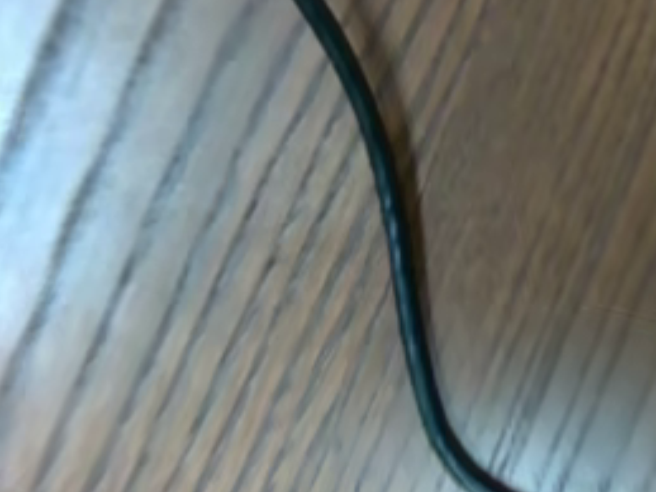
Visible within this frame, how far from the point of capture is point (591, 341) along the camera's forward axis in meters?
0.158

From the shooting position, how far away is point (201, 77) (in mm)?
167

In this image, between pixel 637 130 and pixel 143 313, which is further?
pixel 143 313

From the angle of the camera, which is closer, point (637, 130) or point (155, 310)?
point (637, 130)

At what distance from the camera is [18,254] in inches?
6.96

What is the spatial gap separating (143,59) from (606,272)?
0.322 feet

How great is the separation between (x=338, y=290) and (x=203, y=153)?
37 mm

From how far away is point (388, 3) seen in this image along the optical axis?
159 mm

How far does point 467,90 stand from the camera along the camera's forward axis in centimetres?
15.8

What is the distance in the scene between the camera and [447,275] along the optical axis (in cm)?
16.2

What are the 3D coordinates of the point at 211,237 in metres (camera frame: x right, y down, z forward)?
(-0.022, -0.002, 0.170)

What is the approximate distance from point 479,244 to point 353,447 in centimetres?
4.9

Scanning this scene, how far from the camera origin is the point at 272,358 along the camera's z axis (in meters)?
0.170

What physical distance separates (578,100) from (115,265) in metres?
0.096

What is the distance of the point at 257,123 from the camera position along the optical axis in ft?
0.544

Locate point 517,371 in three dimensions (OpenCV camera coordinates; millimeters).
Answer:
(38, 25, 162)

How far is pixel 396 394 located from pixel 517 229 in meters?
0.041

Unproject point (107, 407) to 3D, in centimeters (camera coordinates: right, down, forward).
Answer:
(-4.3, 3.2, 17.7)

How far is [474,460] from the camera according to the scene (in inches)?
6.49
